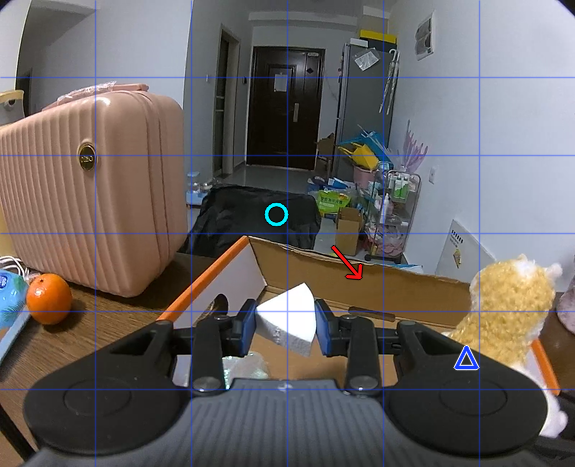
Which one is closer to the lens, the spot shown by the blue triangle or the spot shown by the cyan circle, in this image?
spot shown by the blue triangle

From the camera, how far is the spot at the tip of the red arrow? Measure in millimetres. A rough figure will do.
287

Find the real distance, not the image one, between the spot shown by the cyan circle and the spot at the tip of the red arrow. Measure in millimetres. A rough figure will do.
775

